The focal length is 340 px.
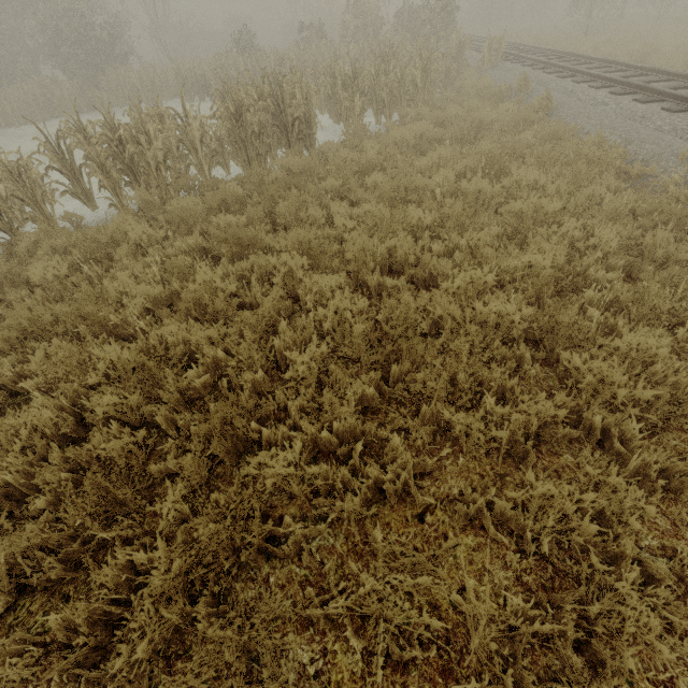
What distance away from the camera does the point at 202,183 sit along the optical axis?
816cm

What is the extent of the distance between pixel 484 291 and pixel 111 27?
28310 millimetres

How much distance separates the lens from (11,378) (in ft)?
13.0

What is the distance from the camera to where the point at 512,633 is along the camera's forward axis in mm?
1978

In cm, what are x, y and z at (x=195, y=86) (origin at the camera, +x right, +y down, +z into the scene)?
(-806, -1394, 1862)

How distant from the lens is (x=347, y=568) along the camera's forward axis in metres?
2.52

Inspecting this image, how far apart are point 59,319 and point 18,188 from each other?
4.00 metres

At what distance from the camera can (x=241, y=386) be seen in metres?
3.68

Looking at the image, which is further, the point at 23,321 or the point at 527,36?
the point at 527,36

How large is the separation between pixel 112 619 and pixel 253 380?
208cm

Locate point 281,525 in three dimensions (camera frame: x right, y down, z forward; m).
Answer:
(-0.51, 1.46, 2.77)

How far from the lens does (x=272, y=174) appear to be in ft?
24.4

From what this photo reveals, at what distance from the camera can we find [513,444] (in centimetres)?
294

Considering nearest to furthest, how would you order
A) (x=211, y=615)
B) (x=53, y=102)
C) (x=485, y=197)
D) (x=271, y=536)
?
(x=211, y=615)
(x=271, y=536)
(x=485, y=197)
(x=53, y=102)

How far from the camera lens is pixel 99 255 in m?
5.70

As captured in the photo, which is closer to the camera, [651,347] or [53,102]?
[651,347]

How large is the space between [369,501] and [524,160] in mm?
8232

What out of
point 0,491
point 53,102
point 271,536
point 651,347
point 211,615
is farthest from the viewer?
point 53,102

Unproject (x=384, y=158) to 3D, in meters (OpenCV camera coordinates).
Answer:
(0.95, -4.35, 8.07)

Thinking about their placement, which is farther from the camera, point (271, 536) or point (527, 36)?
point (527, 36)

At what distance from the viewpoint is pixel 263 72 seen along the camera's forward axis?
953cm
